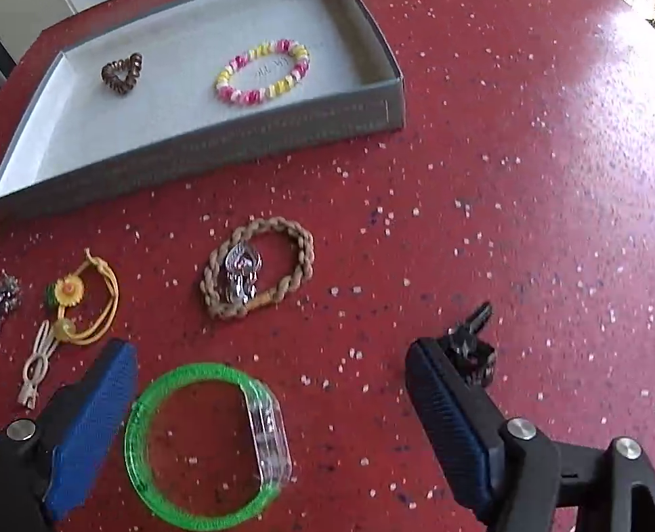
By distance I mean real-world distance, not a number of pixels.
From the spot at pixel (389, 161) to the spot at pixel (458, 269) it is 3 in.
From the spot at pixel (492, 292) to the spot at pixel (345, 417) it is 3 in.
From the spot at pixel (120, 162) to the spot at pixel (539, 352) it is 10 in.
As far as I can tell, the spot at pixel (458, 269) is 8 in from the camera.
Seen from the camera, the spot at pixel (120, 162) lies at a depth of 9 in.
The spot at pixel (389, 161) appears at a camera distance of 9 in.
